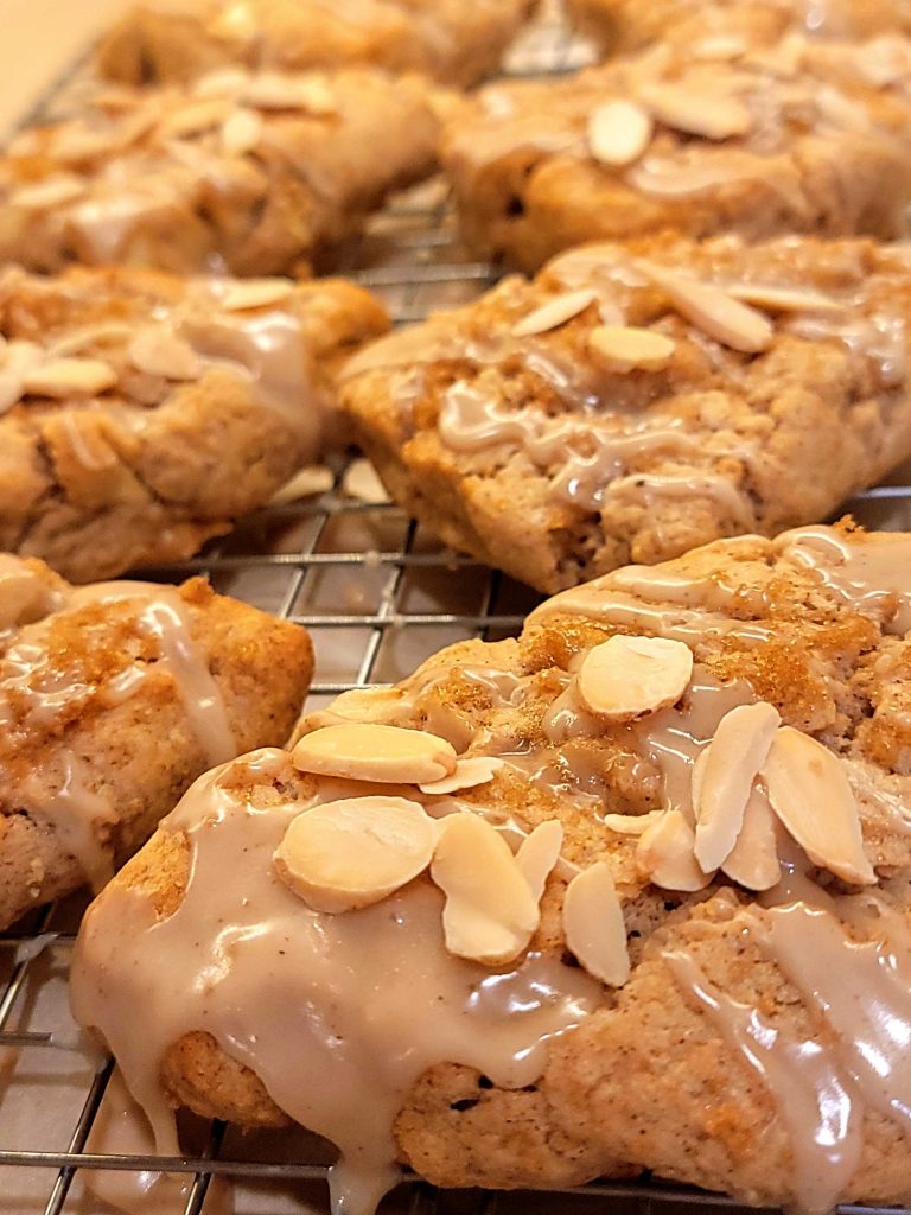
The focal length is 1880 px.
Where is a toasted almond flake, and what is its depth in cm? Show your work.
Pixel: (728, 777)
Opposite edges: (701, 867), (759, 701)
Size in pixels = √((759 − 701)² + (867 − 701)²) = 176 px
Real size ≈ 1.8 cm
Distance = focal length × real size ÷ size in pixels = 1880 × 1.8 ÷ 176 = 19.2 cm
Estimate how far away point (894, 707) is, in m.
0.201
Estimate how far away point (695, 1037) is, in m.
0.183
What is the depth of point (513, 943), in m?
0.184
